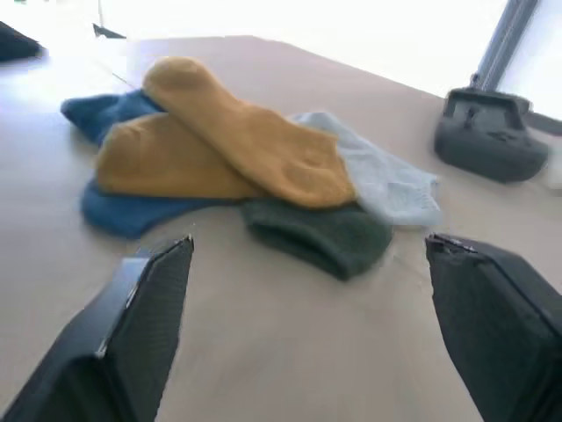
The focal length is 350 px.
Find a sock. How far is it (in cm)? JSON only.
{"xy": [291, 160], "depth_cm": 24.0}
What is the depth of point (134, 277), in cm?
7.0
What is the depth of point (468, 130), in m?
0.31
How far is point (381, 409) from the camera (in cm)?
13.1
